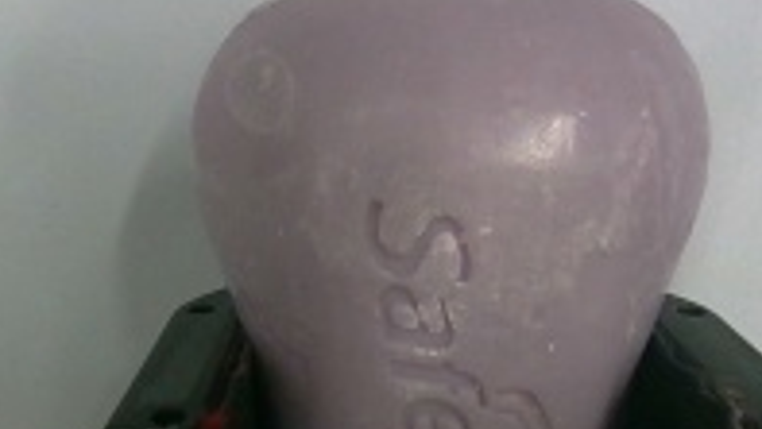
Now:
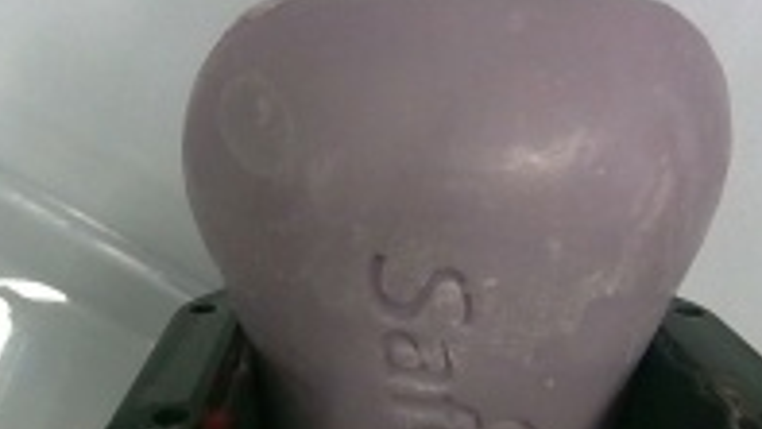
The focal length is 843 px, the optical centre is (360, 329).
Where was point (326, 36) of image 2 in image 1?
moved
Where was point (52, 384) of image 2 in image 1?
out of view
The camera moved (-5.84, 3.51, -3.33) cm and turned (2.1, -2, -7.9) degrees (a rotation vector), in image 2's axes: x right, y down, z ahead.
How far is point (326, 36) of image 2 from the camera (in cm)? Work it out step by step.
Same point in image 1: it moved, so can't triangulate
Depth ≈ 6.7 cm
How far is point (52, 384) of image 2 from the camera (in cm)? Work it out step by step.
Same point in image 1: out of view, so can't triangulate
Depth ≈ 15.9 cm
